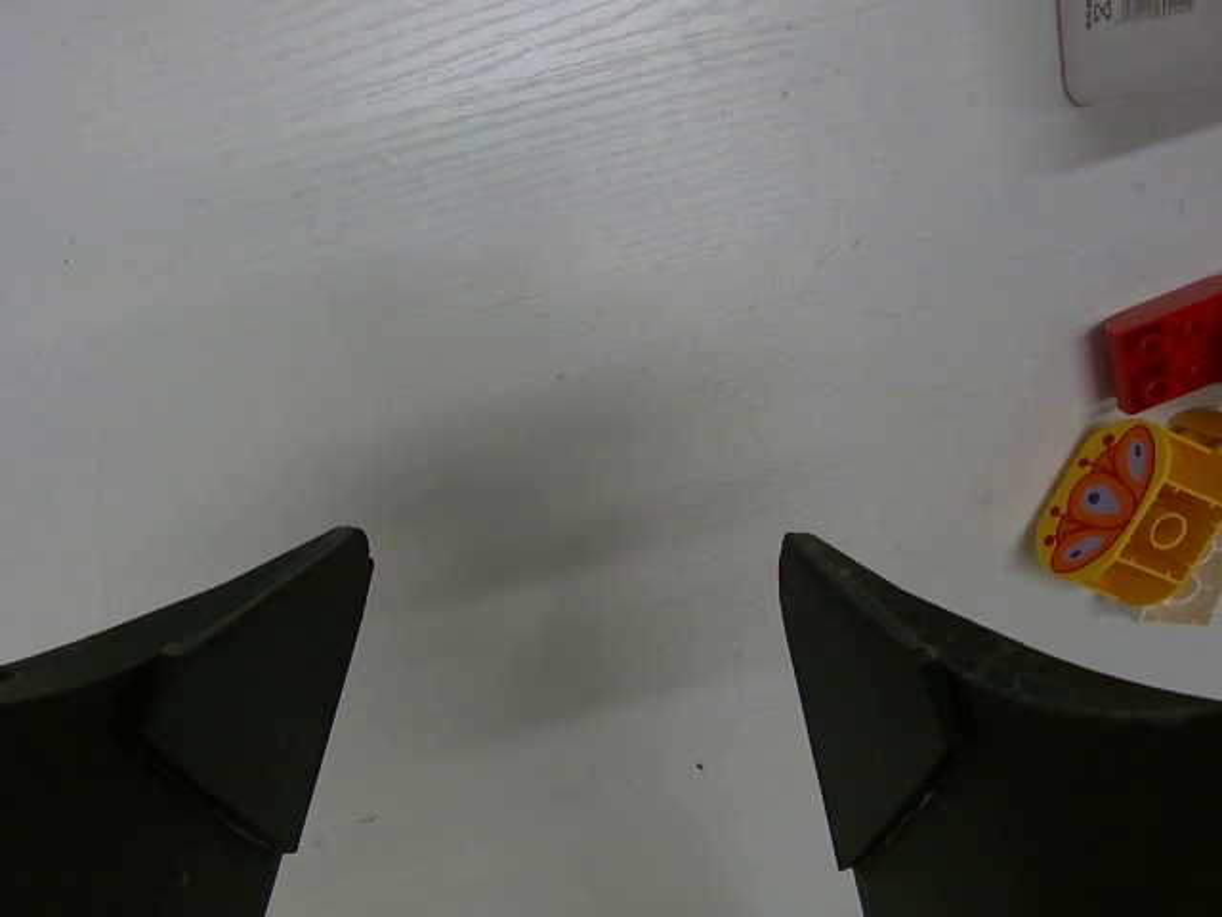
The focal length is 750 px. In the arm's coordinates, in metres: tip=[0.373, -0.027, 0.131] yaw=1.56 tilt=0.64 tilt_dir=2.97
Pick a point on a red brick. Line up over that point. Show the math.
Red brick: pixel (1169, 344)
Spot straight below the gripper: (546, 427)
Offset right in the picture: about 0.216 m
Offset up in the picture: about 0.029 m
Picture right, in the arm's axes = (cos(yaw), sin(yaw)) = (cos(1.56), sin(1.56)) = (0.011, 1.000)
Picture up, in the arm's axes = (-sin(yaw), cos(yaw)) = (-1.000, 0.011)
Move = offset right * picture right + offset up * picture up = 0.216 * (0.011, 1.000) + 0.029 * (-1.000, 0.011) = (-0.027, 0.216) m
Goal = tip + move = (0.373, -0.027) + (-0.027, 0.216) = (0.346, 0.189) m
Length of the move = sqrt((-0.027)^2 + 0.216^2) = 0.218 m
Lined up to begin with (within 0.02 m)? 0.218 >= 0.02, so no
